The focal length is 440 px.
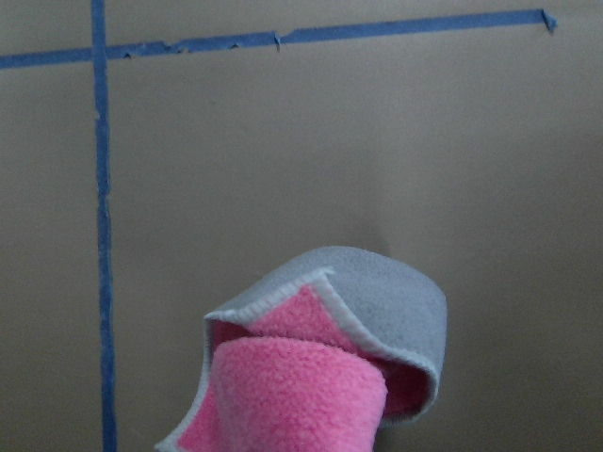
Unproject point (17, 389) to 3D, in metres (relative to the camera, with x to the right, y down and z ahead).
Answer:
(-0.198, 0.115, 0.302)

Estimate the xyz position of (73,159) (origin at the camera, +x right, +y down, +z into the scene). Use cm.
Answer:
(-16.2, -4.6, 30.7)

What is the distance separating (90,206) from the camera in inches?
12.00

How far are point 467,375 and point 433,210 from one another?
111 millimetres

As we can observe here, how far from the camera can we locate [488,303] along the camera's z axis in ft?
0.944

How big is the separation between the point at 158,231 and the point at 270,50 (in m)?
0.148

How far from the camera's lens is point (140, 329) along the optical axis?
0.981 ft

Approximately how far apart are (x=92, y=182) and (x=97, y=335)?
0.350ft

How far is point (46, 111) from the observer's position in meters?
0.309

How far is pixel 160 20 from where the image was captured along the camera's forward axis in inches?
12.12

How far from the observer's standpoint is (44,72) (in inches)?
12.24

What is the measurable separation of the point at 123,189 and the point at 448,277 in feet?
0.755

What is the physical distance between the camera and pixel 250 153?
0.301 metres

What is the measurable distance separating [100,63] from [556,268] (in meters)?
0.343

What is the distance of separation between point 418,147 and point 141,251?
0.665ft

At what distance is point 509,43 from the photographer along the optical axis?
0.963ft

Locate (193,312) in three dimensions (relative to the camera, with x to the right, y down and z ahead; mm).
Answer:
(-75, 60, 298)

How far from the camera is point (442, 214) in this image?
0.292m
